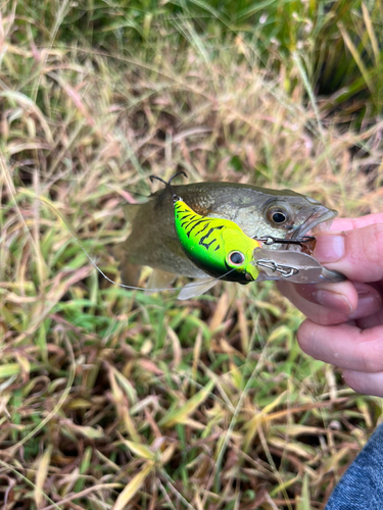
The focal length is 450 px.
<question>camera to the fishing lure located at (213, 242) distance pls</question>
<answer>roughly 16.5 cm</answer>
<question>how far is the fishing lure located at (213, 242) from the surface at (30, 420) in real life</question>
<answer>roughly 21.2 cm</answer>
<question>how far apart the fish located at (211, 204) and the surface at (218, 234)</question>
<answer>roughly 3.7 cm</answer>
